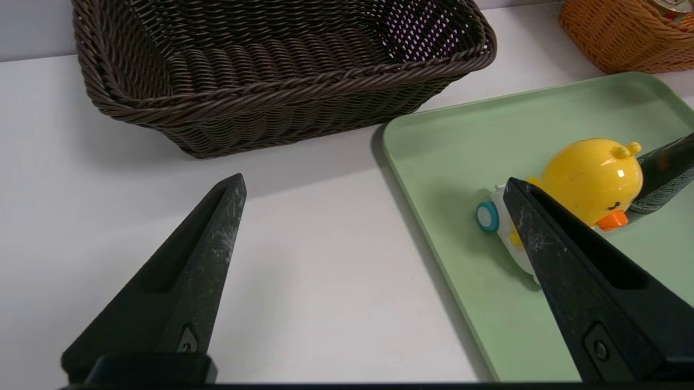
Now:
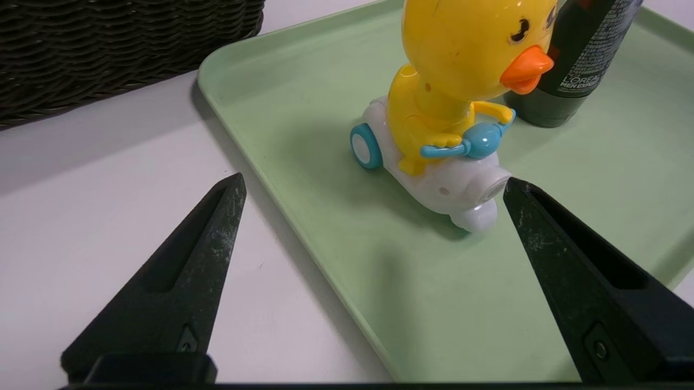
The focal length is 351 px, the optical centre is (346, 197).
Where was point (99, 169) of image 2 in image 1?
[317, 188]
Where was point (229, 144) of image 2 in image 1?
[395, 189]
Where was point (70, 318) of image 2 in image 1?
[309, 280]
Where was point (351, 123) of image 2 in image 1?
[476, 193]
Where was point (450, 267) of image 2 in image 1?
[526, 307]
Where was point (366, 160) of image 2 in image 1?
[486, 225]
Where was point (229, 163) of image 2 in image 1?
[395, 203]
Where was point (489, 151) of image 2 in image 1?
hidden
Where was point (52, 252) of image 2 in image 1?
[296, 237]
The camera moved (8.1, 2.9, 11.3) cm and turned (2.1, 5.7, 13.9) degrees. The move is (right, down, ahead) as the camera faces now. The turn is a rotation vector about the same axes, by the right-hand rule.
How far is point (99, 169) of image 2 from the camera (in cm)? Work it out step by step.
In image 1: (317, 188)
Lens distortion: small
With the camera's turn undone = (317, 188) rotated by (-2.1, -5.7, -13.9) degrees = (282, 212)
Disparity in x = 282 − 99 = 183 px
Pixels from centre = 282 − 346 = -64 px
Depth = (focal length × move right − pixels from centre × move ahead) ÷ disparity = (351 × 8.1 − (-64) × 11.3) ÷ 183 = (2843.1 − (-723.2)) ÷ 183 = 3566.3 ÷ 183 = 19.5 cm
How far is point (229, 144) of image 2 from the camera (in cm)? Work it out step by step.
In image 1: (395, 189)
Lens distortion: small
With the camera's turn undone = (395, 189) rotated by (-2.1, -5.7, -13.9) degrees = (358, 195)
Disparity in x = 358 − 229 = 129 px
Pixels from centre = 358 − 346 = 12 px
Depth = (focal length × move right − pixels from centre × move ahead) ÷ disparity = (351 × 8.1 − 12 × 11.3) ÷ 129 = (2843.1 − 135.6) ÷ 129 = 2707.5 ÷ 129 = 21.0 cm
